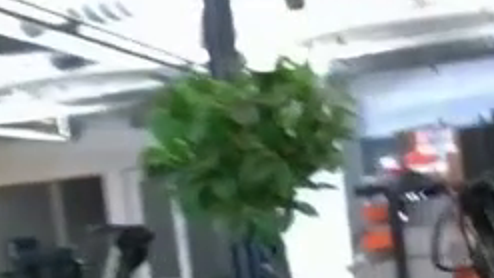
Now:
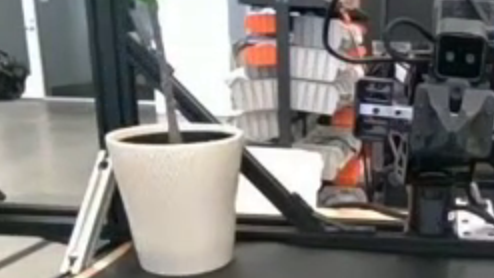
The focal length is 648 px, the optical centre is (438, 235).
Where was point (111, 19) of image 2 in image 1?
[248, 257]
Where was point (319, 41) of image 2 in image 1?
[429, 221]
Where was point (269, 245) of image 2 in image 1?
out of view
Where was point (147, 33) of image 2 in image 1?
[278, 263]
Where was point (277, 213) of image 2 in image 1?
out of view
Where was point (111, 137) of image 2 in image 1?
out of view
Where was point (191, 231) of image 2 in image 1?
out of view
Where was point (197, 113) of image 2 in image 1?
out of view
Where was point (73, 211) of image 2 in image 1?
out of view
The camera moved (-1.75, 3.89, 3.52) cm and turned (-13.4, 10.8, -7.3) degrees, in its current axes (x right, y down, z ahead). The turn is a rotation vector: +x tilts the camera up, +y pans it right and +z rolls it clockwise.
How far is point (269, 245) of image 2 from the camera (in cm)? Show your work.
Same point in image 1: out of view, so can't triangulate
Depth ≈ 75.3 cm
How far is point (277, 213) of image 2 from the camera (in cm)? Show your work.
Same point in image 1: out of view, so can't triangulate
Depth ≈ 79.3 cm
